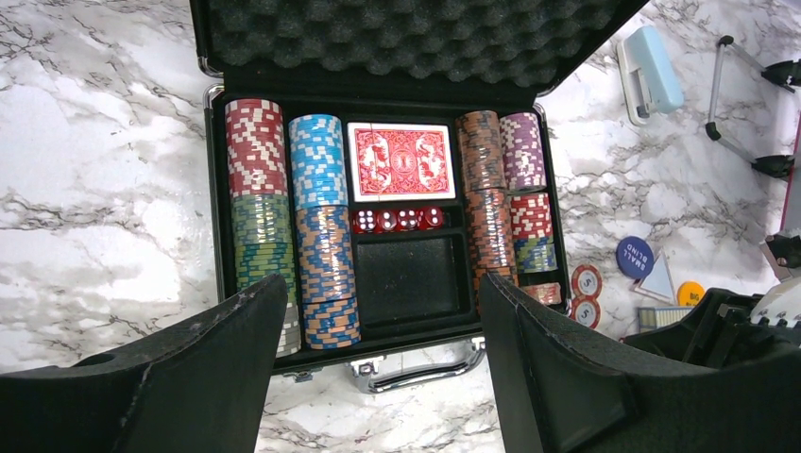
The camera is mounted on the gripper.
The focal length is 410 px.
[request] Teleop check — nudging the hand 0.4 m forward, would it still be short of the red deck? (yes/no)
[reply] no
[request] lateral offset of the red deck from the gripper fingers in m? Positive means right.
[reply] 0.006
